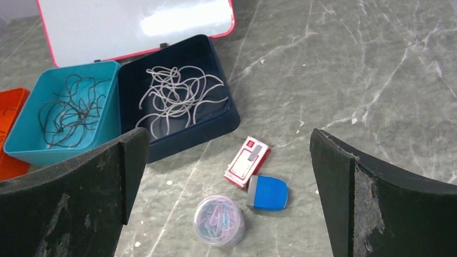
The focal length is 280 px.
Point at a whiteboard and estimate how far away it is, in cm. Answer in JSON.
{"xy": [127, 0], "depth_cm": 54.9}
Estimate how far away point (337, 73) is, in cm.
47.1
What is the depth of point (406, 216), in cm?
6.4
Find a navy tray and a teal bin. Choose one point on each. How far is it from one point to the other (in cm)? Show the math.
Navy tray: pixel (191, 51), depth ≈ 53.7 cm
Teal bin: pixel (67, 122), depth ≈ 54.9 cm
Offset across the image ≈ 28.5 cm
Depth offset = 54.9 − 53.7 = 1.2 cm
Straight-line distance = √(offset across the image² + depth offset²) = √(28.5² + 1.2²) = 28.5 cm
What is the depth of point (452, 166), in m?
0.359
